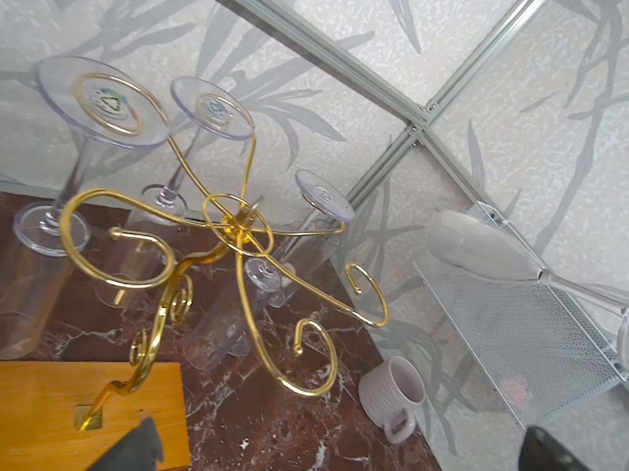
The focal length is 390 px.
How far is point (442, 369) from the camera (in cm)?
86.3
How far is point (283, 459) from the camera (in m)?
0.55
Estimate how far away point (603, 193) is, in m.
0.71
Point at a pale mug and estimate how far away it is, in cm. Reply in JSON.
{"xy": [391, 389], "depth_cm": 69.3}
